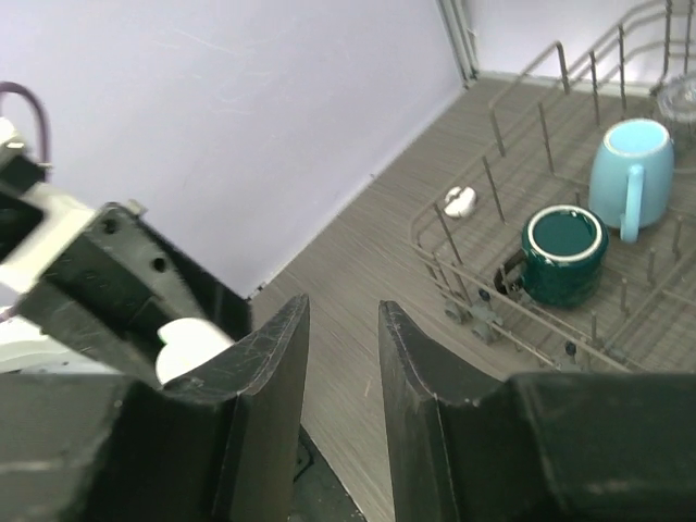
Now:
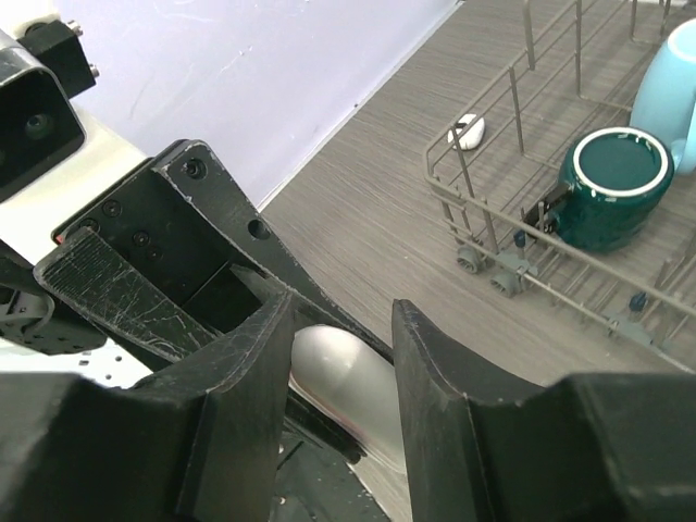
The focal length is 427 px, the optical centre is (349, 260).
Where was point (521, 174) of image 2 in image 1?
[504, 239]
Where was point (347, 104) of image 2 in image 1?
[364, 175]
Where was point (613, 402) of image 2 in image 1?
on the gripper
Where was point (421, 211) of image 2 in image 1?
[419, 269]
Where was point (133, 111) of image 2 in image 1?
[185, 184]
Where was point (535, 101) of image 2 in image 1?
[519, 177]
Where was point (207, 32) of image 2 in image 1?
[247, 121]
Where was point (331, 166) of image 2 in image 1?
[346, 229]
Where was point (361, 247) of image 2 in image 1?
[368, 299]
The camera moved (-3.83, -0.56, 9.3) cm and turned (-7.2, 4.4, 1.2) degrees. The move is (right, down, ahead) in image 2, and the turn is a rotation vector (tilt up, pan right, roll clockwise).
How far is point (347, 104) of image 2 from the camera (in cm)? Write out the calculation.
Same point in image 1: (364, 175)
Lens distortion: small
Without the rotation = (364, 175) rotated by (7.2, -4.4, -1.2) degrees = (329, 117)
Shift in x = 329 - 347 = -18 px
Pixels from centre = 329 - 349 = -20 px
Depth = (focal length * move right - pixels from centre * move ahead) / shift = (427 * (-3.83) - (-20) * 9.3) / (-18) = (-1635.41 - (-186)) / (-18) = -1449.41 / (-18) = 80.5 cm
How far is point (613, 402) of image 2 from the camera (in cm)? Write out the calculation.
Same point in image 1: it moves with the camera, so can't triangulate
Depth by eye: about 3.3 cm
